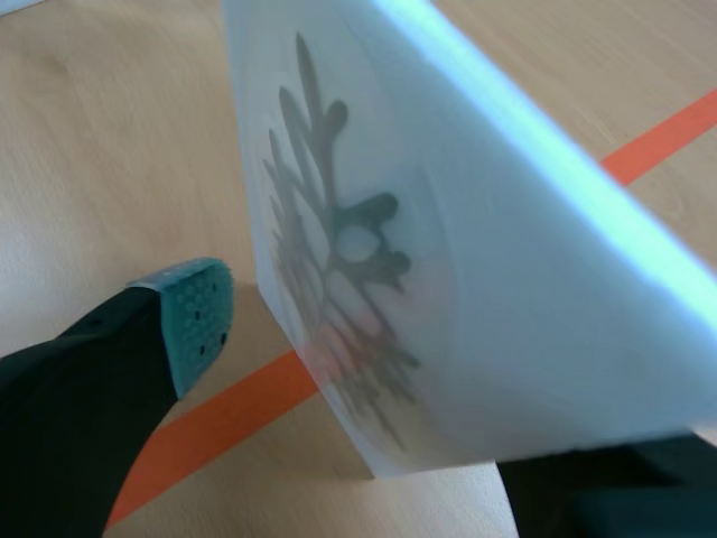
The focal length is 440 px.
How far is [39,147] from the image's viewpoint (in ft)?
0.731

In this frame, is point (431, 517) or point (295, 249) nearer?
point (295, 249)

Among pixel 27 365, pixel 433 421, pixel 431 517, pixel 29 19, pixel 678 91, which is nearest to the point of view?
pixel 27 365

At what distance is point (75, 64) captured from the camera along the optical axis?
254 millimetres

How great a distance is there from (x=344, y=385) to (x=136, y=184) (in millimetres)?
154

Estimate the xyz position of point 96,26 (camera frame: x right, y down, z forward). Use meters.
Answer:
(-0.169, -0.152, 0.272)

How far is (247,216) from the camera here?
0.216m

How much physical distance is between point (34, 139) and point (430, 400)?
0.246 meters

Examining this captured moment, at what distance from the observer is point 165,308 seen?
109mm

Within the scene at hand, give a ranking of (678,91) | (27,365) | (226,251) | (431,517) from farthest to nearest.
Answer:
(678,91), (226,251), (431,517), (27,365)

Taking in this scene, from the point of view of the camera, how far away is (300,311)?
0.481 ft

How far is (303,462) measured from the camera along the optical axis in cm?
16.5

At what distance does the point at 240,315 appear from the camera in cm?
19.1

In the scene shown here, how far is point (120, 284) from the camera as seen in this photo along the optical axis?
19.1 centimetres

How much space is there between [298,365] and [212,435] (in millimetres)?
42

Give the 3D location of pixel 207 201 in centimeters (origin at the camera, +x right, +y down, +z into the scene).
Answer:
(-7.8, -3.3, 21.8)

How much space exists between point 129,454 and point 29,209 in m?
0.161

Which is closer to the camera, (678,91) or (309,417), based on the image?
(309,417)

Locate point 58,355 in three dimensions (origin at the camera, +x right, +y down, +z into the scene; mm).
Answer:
(-59, 17, 83)

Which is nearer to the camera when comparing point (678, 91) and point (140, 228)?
point (140, 228)

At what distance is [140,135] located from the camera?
234 millimetres

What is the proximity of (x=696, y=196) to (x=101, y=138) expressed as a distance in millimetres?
337

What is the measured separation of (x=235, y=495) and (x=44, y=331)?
0.105m
